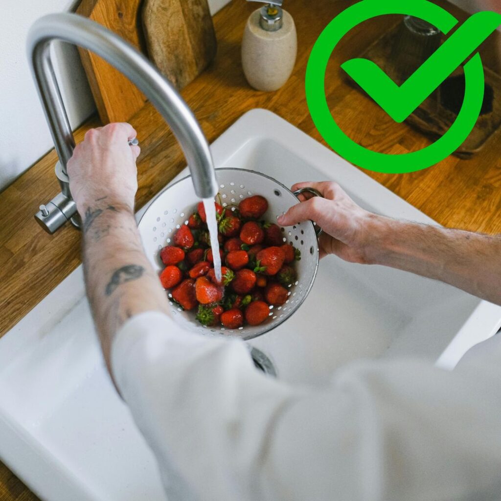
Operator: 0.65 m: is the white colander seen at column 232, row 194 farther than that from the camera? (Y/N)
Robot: Y
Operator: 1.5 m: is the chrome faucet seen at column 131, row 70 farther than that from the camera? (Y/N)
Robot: N
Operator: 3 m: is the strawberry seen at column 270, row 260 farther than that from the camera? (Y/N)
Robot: N
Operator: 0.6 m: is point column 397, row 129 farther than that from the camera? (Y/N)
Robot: Y
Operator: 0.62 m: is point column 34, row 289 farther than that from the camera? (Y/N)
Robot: Y
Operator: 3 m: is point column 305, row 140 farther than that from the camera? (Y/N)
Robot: N
